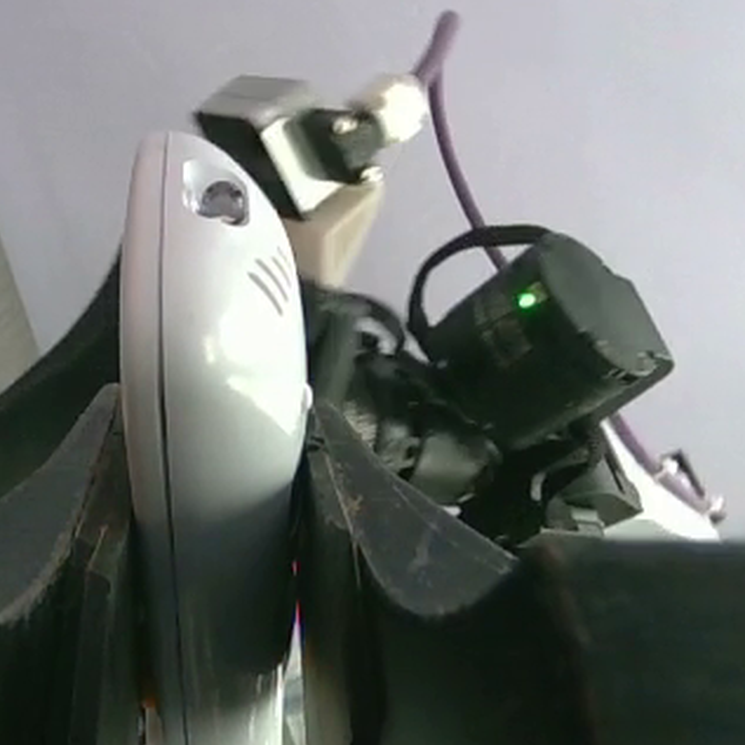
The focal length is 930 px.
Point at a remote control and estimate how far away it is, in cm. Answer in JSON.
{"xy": [205, 271], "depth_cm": 9.1}
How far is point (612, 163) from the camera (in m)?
0.78
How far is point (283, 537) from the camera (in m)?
0.10
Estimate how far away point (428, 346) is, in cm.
32.8
